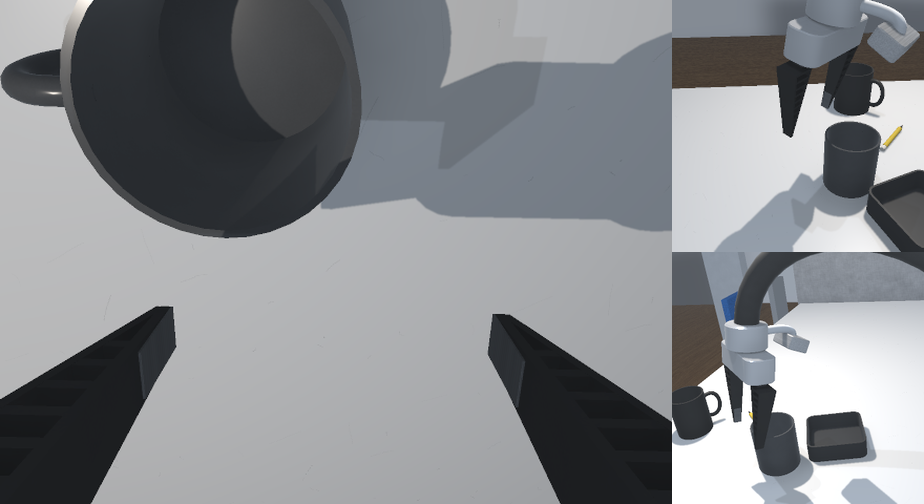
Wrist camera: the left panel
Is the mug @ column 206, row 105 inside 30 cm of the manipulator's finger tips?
yes
